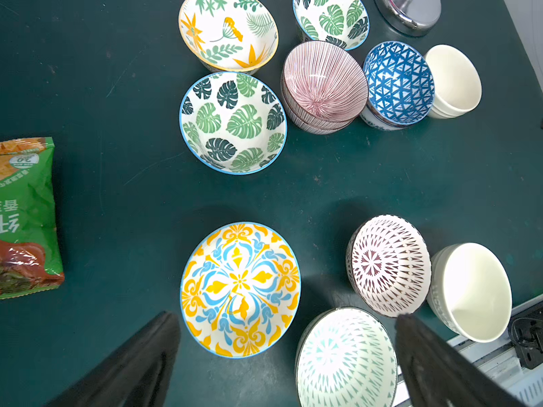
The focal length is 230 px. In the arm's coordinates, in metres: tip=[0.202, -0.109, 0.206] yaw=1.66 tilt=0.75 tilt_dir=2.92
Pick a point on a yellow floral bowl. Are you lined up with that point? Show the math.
Yellow floral bowl: at (241, 284)
Where the gripper would land if lowered straight down: (244, 280)
Gap right in the image ≈ -0.003 m
Gap up in the image ≈ -0.004 m
Image right, in the arm's axes = (cos(yaw), sin(yaw)) = (cos(1.66), sin(1.66)) = (-0.089, 0.996)
Image up, in the arm's axes = (-sin(yaw), cos(yaw)) = (-0.996, -0.089)
Move = gap right * image right + gap up * image up = -0.003 * (-0.089, 0.996) + (-0.004) * (-0.996, -0.089) = (0.004, -0.003) m
New position = tip + move = (0.202, -0.109) + (0.004, -0.003) = (0.206, -0.112) m
Length of the move = sqrt(0.004^2 + (-0.003)^2) = 0.005 m
Lined up (within 0.02 m)? 0.005 < 0.02, so yes
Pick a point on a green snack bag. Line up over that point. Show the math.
Green snack bag: at (22, 219)
Where the gripper would land if lowered straight down: (244, 280)
Gap right in the image ≈ -0.207 m
Gap up in the image ≈ 0.058 m
Image right, in the arm's axes = (cos(yaw), sin(yaw)) = (cos(1.66), sin(1.66)) = (-0.089, 0.996)
Image up, in the arm's axes = (-sin(yaw), cos(yaw)) = (-0.996, -0.089)
Move = gap right * image right + gap up * image up = -0.207 * (-0.089, 0.996) + 0.058 * (-0.996, -0.089) = (-0.039, -0.211) m
New position = tip + move = (0.202, -0.109) + (-0.039, -0.211) = (0.163, -0.320) m
Length of the move = sqrt((-0.039)^2 + (-0.211)^2) = 0.215 m
Lined up to begin with (within 0.02 m)? 0.215 >= 0.02, so no
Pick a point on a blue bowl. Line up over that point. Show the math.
Blue bowl: at (397, 72)
Where the gripper would land if lowered straight down: (244, 280)
Gap right in the image ≈ 0.221 m
Gap up in the image ≈ 0.287 m
Image right, in the arm's axes = (cos(yaw), sin(yaw)) = (cos(1.66), sin(1.66)) = (-0.089, 0.996)
Image up, in the arm's axes = (-sin(yaw), cos(yaw)) = (-0.996, -0.089)
Move = gap right * image right + gap up * image up = 0.221 * (-0.089, 0.996) + 0.287 * (-0.996, -0.089) = (-0.306, 0.195) m
New position = tip + move = (0.202, -0.109) + (-0.306, 0.195) = (-0.104, 0.086) m
Length of the move = sqrt((-0.306)^2 + 0.195^2) = 0.363 m
Lined up to begin with (within 0.02 m)? 0.363 >= 0.02, so no
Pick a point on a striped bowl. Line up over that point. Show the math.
Striped bowl: at (325, 82)
Where the gripper would land if lowered straight down: (244, 280)
Gap right in the image ≈ 0.102 m
Gap up in the image ≈ 0.254 m
Image right, in the arm's axes = (cos(yaw), sin(yaw)) = (cos(1.66), sin(1.66)) = (-0.089, 0.996)
Image up, in the arm's axes = (-sin(yaw), cos(yaw)) = (-0.996, -0.089)
Move = gap right * image right + gap up * image up = 0.102 * (-0.089, 0.996) + 0.254 * (-0.996, -0.089) = (-0.262, 0.079) m
New position = tip + move = (0.202, -0.109) + (-0.262, 0.079) = (-0.060, -0.030) m
Length of the move = sqrt((-0.262)^2 + 0.079^2) = 0.274 m
Lined up to begin with (within 0.02 m)? 0.274 >= 0.02, so no
